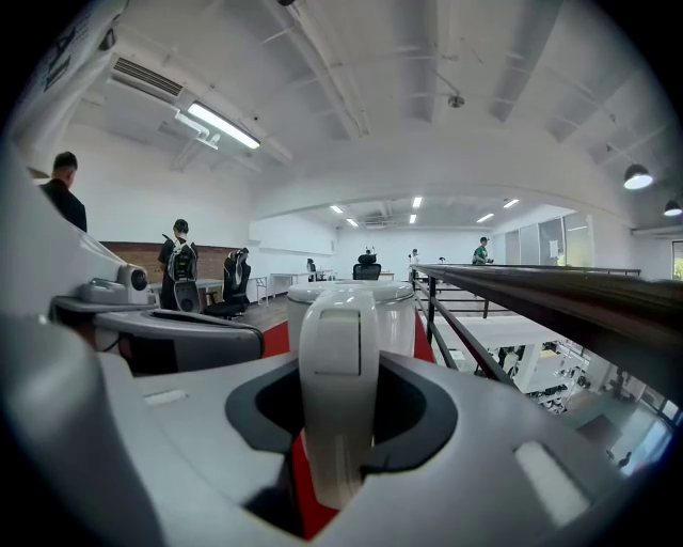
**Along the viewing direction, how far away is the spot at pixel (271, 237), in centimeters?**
Somewhere near 390.4 centimeters.

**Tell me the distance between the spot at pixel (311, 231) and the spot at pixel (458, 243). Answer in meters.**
They're about 4.967 meters apart.

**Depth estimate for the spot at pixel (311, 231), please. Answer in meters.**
Maybe 5.257 meters.

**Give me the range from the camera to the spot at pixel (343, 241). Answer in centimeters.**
Maybe 559.0 centimeters.

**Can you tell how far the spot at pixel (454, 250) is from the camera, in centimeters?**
470.8 centimeters, roughly.

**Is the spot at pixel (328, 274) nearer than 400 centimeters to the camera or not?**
Nope

